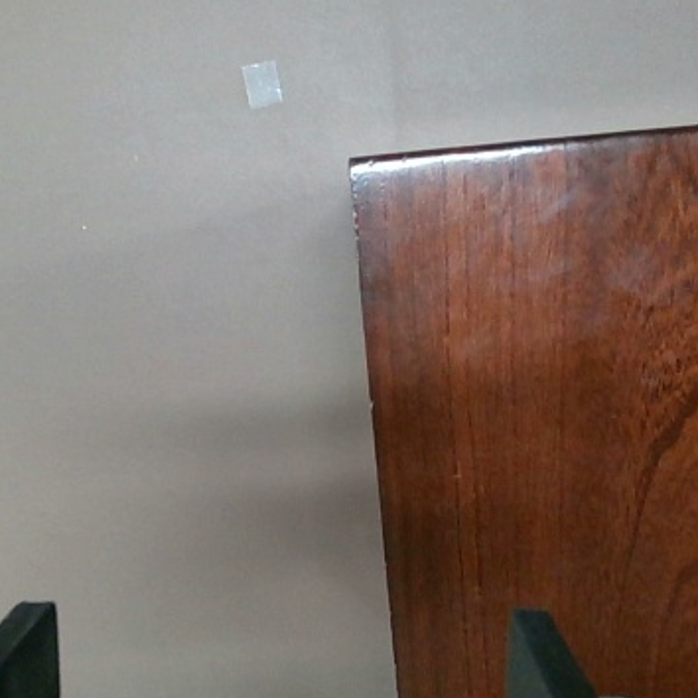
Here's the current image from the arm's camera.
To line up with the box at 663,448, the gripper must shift right.
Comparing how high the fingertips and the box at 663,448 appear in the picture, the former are lower.
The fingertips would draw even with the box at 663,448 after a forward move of 7in.
